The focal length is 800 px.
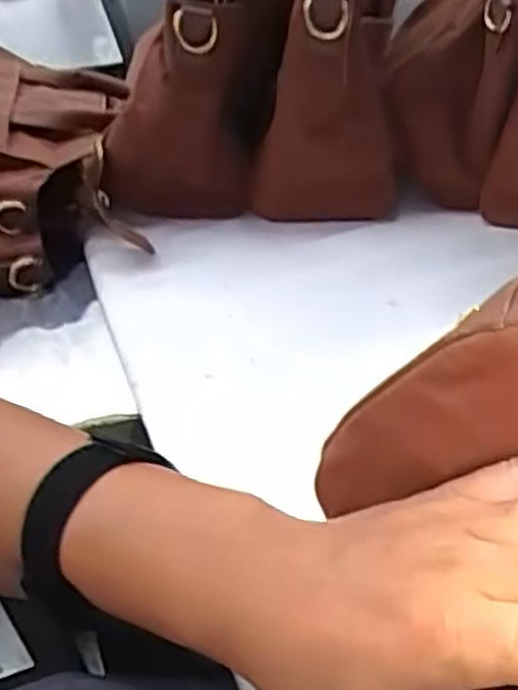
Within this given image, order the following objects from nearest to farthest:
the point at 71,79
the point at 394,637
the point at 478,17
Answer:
the point at 394,637, the point at 478,17, the point at 71,79

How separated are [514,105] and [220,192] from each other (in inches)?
9.35

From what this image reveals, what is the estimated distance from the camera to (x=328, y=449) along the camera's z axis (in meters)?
0.303

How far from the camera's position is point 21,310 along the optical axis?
64.5 cm

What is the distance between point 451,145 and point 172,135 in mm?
216

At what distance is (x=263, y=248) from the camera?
63.8cm

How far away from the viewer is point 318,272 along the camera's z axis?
0.606 metres

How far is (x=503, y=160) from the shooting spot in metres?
0.612

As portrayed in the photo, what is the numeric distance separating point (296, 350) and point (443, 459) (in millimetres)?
328

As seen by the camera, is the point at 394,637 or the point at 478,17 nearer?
the point at 394,637

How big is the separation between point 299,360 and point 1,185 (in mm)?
247

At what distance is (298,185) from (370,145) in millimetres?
66

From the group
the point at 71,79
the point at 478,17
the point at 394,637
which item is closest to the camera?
the point at 394,637

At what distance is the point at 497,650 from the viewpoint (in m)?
0.201

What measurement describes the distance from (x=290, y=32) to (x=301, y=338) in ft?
0.670

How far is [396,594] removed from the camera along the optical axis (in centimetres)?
22.5

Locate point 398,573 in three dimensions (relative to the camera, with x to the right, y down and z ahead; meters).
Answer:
(0.042, 0.069, 0.229)

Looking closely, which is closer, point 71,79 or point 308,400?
point 308,400

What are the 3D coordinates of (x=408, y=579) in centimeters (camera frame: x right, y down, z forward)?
(4.4, 7.0, 22.6)

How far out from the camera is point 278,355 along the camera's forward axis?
60.7 centimetres

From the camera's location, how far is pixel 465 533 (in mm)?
237

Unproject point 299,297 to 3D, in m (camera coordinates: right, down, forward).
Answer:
(0.033, -0.032, 0.601)
